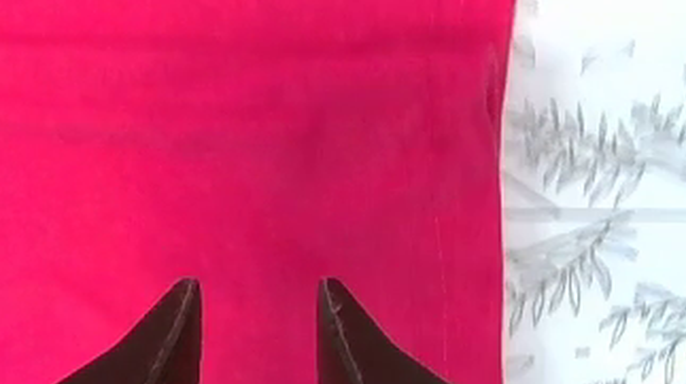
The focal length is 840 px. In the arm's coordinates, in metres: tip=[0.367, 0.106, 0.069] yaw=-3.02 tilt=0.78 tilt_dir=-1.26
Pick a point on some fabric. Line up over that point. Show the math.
Fabric: at (20, 1)
Spot straight below the gripper: (301, 247)
Error right in the picture ~ -0.070 m
Error up in the picture ~ 0.060 m
Picture right, in the arm's axes = (cos(yaw), sin(yaw)) = (cos(-3.02), sin(-3.02)) = (-0.993, -0.121)
Picture up, in the arm's axes = (-sin(yaw), cos(yaw)) = (0.121, -0.993)
Move = error right * picture right + error up * picture up = -0.070 * (-0.993, -0.121) + 0.060 * (0.121, -0.993) = (0.077, -0.051) m
Goal = tip + move = (0.367, 0.106) + (0.077, -0.051) = (0.444, 0.055) m
Length of the move = sqrt(0.077**2 + (-0.051)**2) = 0.092 m
Lined up already (within 0.02 m)? 0.092 >= 0.02, so no
